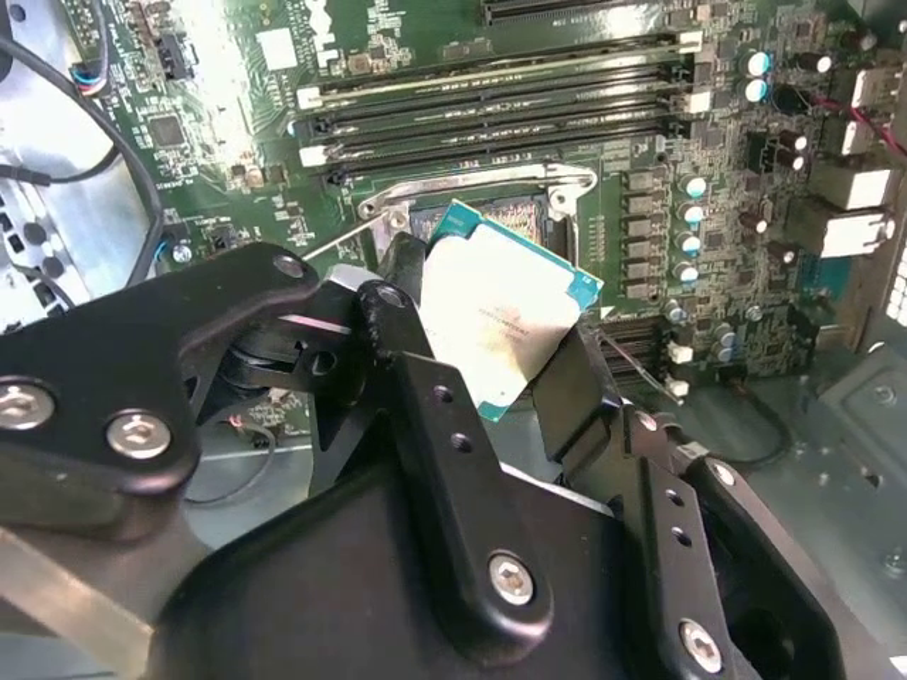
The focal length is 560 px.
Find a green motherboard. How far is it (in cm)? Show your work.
Position in the image: (646, 138)
Opposite edges: (162, 192), (815, 192)
Size in the image = 815 − 162 = 653 px
Real size ≈ 28.3 cm
Distance = focal length × real size ÷ size in the image = 560 × 28.3 ÷ 653 = 24.3 cm
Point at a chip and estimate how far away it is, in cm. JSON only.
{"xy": [165, 131], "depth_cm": 22.7}
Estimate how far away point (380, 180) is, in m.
0.239
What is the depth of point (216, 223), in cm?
24.7
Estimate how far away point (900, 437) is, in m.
0.207
